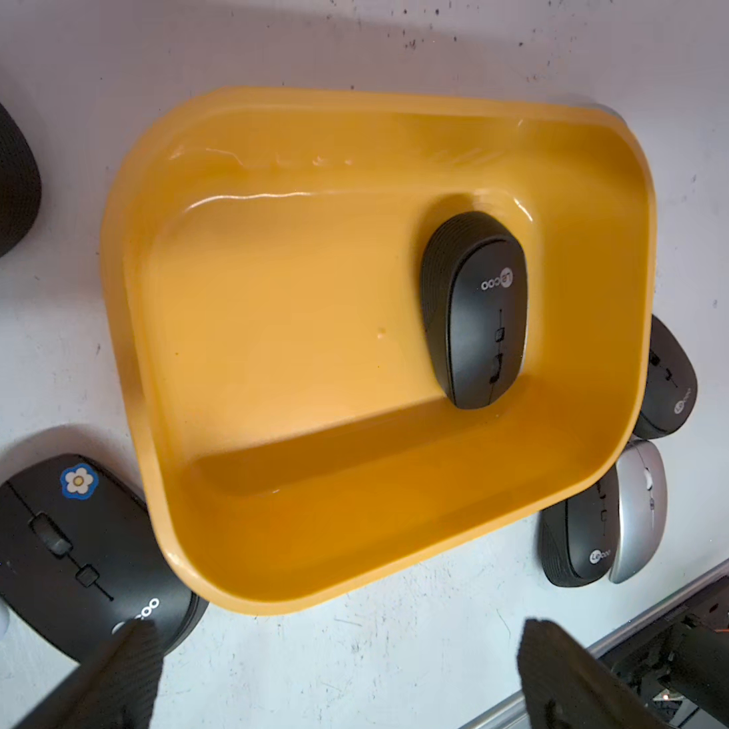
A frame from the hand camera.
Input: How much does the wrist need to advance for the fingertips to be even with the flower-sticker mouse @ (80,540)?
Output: 2.5 in forward.
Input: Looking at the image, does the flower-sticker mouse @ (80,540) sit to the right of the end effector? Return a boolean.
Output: false
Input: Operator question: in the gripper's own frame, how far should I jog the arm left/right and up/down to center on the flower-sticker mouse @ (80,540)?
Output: 3.8 in left, 1.3 in down.
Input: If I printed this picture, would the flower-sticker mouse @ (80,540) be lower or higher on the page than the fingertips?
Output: Higher.
